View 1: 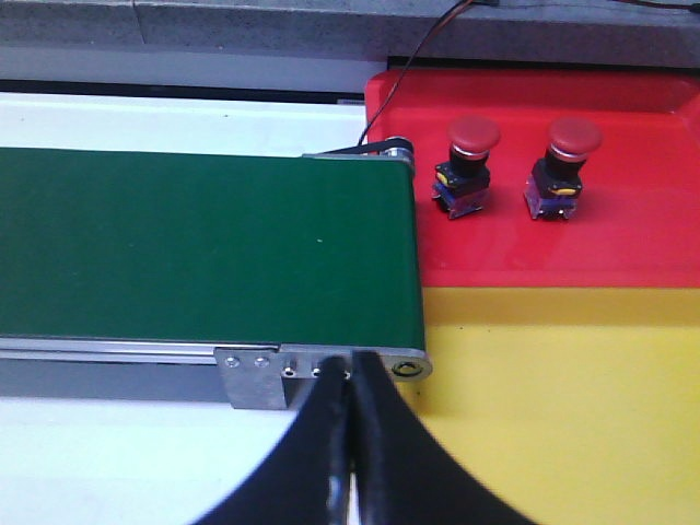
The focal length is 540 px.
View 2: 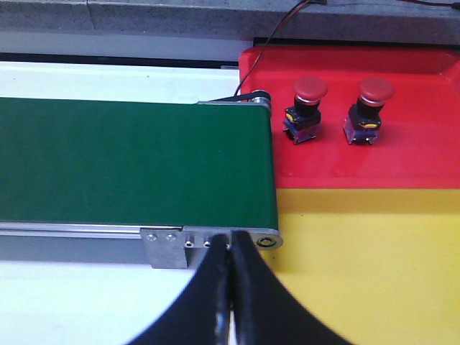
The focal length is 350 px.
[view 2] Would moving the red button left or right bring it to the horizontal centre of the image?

Left

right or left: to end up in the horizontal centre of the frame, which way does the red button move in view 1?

Left

